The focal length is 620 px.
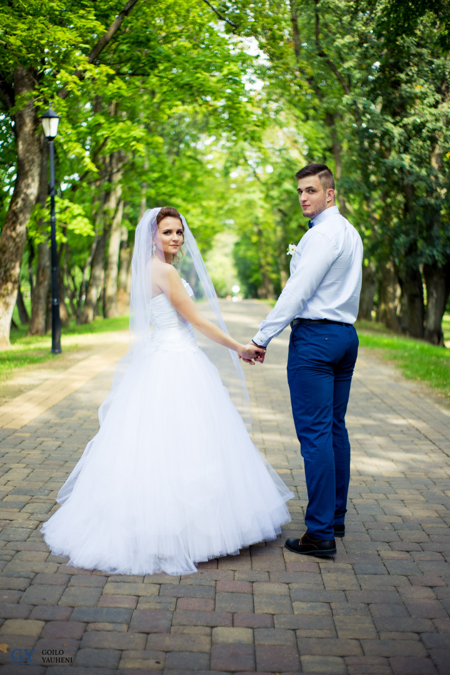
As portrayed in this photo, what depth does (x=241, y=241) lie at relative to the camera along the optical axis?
201 ft

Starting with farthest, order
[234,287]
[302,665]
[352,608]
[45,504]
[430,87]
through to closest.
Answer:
1. [234,287]
2. [430,87]
3. [45,504]
4. [352,608]
5. [302,665]

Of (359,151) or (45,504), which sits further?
(359,151)

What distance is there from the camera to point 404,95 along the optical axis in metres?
17.3

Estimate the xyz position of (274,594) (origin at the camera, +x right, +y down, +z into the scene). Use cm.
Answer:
(28, 143, 347)

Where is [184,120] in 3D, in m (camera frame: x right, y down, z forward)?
(-1.70, -9.13, 26.25)

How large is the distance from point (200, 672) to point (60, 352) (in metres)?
11.1

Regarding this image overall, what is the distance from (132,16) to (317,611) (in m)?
13.6

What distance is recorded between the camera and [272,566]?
151 inches

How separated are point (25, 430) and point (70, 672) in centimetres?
465

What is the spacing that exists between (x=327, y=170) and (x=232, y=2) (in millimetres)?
11628

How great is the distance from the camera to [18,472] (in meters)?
5.52

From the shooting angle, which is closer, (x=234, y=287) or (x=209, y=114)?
(x=209, y=114)

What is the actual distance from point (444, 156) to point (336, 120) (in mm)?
4728

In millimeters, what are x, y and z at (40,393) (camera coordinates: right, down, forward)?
(-2701, 821, 9133)

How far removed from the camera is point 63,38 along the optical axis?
11148mm

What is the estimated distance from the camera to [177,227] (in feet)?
13.9

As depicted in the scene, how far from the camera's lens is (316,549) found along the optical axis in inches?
157

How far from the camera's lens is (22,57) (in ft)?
41.0

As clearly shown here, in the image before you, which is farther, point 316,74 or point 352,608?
point 316,74

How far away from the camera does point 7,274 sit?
13.5 meters

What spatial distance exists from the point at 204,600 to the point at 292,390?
1.38 metres

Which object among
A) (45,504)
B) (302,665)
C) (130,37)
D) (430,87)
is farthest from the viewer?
(430,87)
